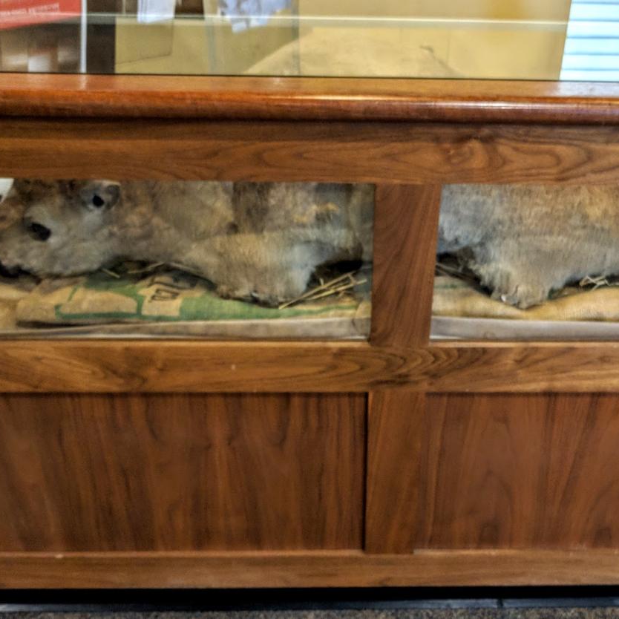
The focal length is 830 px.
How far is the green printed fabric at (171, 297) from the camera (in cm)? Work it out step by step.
Endpoints: (18, 301), (369, 290)
True span: about 39.4 cm
Span in the image = sqrt((369 - 18)^2 + (301 - 290)^2) = 351 px
Distance = focal length * true span / span in the image = 830 * 39.4 / 351 = 93.2 cm
